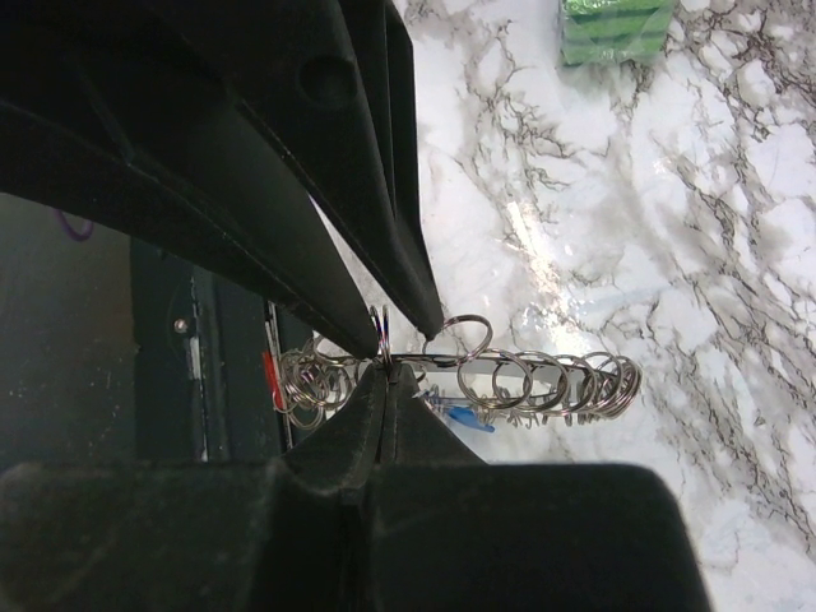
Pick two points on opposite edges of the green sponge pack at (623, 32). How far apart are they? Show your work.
Real size ~ 7.2 cm
Opposite edges: (562, 32), (666, 32)
Size in pixels = 666 - 562 = 104 px
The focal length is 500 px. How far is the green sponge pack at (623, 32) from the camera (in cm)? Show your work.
Depth = focal length * real size / size in pixels = 500 * 7.2 / 104 = 34.6 cm
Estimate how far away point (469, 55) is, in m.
0.43
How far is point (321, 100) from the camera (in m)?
0.07
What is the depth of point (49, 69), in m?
0.07
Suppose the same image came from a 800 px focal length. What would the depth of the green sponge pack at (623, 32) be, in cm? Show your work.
Depth = focal length * real size / size in pixels = 800 * 7.2 / 104 = 55.4 cm
